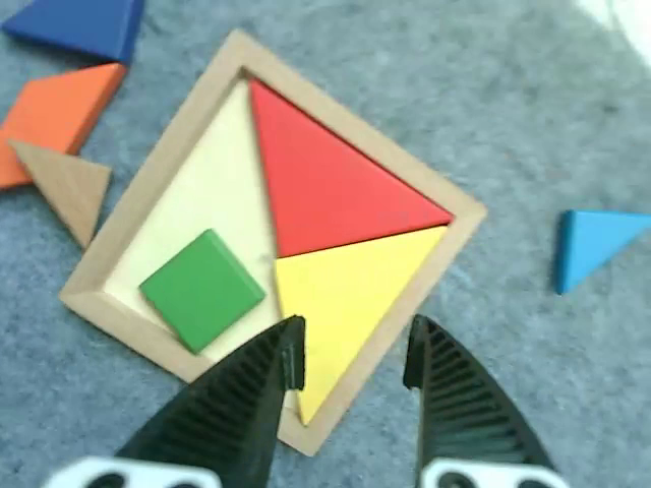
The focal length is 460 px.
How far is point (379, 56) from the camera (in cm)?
17.8
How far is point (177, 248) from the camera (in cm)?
18.0
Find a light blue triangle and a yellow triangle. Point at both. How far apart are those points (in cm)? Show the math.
Light blue triangle: pixel (593, 236), depth ~ 17.6 cm
Yellow triangle: pixel (344, 287), depth ~ 17.5 cm
Offset in the image plane ~ 9.7 cm
Depth offset = 17.6 - 17.5 = 0.1 cm
Distance = sqrt(offset in the image plane**2 + depth offset**2) = sqrt(9.7**2 + 0.1**2) = 9.7 cm
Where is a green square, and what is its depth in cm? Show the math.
Location: (201, 290)
Edges: (166, 320), (238, 261)
Apparent size = sqrt((238 - 166)**2 + (320 - 261)**2) = 93 px
True size ~ 3.5 cm
Depth = focal length * true size / apparent size = 460 * 3.5 / 93 = 17.3 cm
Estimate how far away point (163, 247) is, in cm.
18.0
